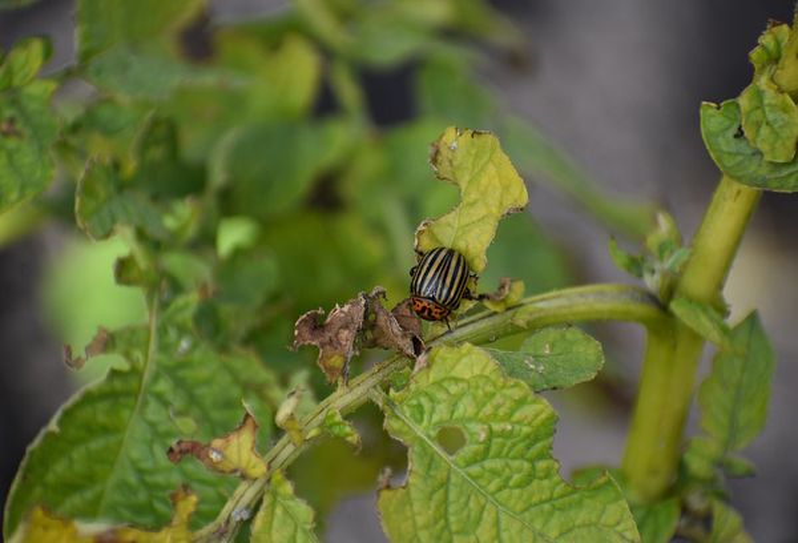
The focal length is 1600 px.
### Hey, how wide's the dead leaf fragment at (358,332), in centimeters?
~1 centimeter

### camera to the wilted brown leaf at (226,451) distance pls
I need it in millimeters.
~207 millimeters

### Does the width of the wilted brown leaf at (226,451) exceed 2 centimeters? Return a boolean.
false

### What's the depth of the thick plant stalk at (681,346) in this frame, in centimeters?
~23 centimeters

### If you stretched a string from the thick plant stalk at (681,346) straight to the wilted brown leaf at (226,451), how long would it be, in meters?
~0.07 meters

